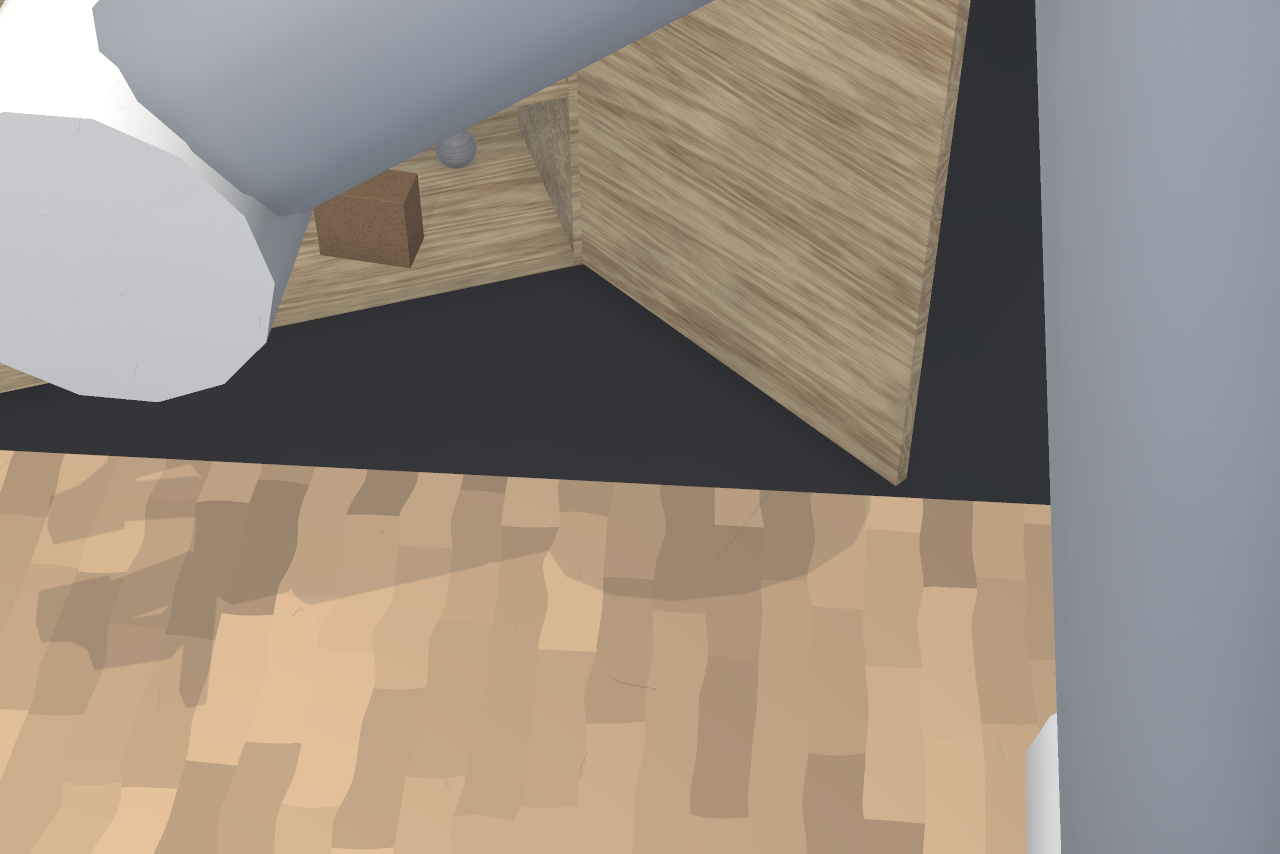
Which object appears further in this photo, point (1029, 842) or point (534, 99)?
point (534, 99)

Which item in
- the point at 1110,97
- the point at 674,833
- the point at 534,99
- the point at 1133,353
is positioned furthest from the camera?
the point at 534,99

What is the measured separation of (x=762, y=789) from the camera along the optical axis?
0.791m

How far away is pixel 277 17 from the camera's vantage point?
419mm

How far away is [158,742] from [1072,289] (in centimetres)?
51.1

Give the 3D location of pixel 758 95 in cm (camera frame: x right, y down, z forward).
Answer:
(9.6, -26.9, 167.1)

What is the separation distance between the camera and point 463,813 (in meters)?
0.784

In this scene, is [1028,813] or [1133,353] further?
[1028,813]

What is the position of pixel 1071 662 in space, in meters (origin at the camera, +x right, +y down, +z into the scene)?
(0.103, 0.056, 0.492)

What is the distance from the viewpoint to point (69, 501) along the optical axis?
895 millimetres

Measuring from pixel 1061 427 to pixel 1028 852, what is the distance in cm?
20.3

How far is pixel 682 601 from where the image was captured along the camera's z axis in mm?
855

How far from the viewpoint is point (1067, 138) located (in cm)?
37.7

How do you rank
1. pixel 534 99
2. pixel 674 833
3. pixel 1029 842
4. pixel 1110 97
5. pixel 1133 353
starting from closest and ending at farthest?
1. pixel 1110 97
2. pixel 1133 353
3. pixel 1029 842
4. pixel 674 833
5. pixel 534 99

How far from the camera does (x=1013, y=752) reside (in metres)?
0.802

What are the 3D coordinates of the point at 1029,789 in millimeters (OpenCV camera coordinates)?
(116, 108, 613)

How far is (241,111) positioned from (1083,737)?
0.250 m

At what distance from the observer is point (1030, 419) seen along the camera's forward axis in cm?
187.1

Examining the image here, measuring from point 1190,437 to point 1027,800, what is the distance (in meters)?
0.232

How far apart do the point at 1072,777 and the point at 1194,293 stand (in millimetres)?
186

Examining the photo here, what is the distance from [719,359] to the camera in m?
1.920

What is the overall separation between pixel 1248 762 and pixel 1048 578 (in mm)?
383

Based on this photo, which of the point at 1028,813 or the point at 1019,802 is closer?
the point at 1028,813
